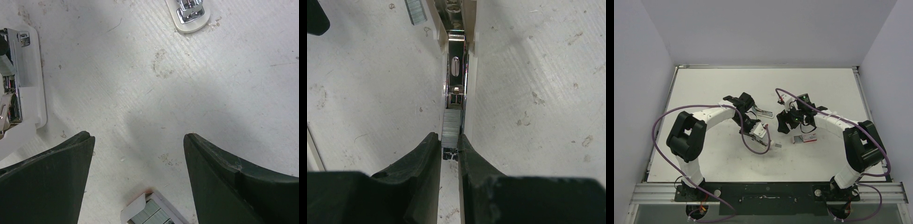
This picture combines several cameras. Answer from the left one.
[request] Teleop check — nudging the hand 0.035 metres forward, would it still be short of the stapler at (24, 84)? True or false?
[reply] true
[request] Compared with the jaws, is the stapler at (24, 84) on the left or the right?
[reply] left
